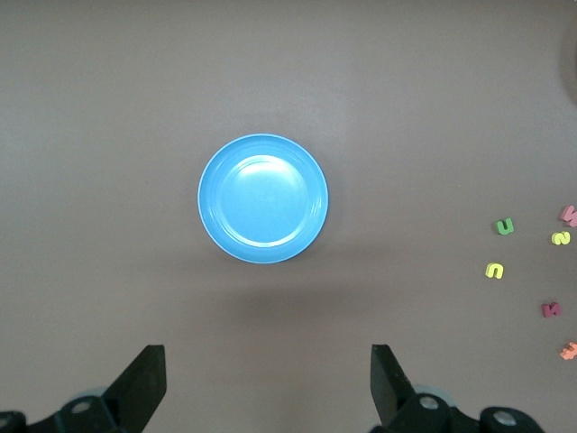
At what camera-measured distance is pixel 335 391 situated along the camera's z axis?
59.4 centimetres

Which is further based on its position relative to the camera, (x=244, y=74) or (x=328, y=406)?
(x=328, y=406)

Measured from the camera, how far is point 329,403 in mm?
597

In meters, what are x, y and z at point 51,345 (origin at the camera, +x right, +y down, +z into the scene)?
(-0.402, 0.209, 0.581)

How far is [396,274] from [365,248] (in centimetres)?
6.7

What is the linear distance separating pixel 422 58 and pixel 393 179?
18.7 centimetres

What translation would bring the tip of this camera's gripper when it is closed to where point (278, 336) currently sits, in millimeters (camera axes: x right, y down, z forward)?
(-12, 130, 416)

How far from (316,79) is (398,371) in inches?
19.14

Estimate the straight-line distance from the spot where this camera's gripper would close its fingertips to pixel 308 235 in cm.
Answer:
38.4

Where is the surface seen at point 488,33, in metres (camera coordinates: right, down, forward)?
(0.298, -0.282, 0.524)

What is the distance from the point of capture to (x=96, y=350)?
0.583 m

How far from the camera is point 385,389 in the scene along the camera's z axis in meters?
0.127

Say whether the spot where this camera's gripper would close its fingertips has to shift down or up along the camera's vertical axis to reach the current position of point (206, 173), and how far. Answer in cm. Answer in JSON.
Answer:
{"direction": "up", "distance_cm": 13.3}

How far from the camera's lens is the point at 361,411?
59.9 centimetres

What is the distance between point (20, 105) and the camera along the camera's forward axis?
53.4 cm

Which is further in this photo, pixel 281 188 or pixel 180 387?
pixel 180 387

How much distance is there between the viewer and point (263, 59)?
527mm

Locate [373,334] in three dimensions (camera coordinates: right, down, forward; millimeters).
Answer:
(137, 190, 581)

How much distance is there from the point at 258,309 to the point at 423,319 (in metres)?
0.275

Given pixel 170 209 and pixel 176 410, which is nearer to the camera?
pixel 170 209

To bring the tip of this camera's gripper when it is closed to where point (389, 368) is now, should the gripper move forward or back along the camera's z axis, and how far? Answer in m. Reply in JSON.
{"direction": "back", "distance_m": 0.038}

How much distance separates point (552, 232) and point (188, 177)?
0.591m

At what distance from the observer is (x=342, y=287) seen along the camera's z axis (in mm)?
571

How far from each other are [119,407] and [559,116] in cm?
67.5

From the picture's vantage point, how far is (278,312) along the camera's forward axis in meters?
0.576
